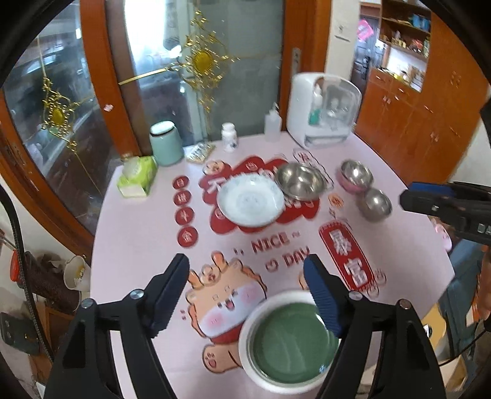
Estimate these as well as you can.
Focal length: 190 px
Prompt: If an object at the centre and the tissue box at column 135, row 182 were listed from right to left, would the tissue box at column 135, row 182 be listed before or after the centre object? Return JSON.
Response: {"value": "after"}

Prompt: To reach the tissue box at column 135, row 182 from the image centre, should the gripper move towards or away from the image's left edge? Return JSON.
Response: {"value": "towards"}

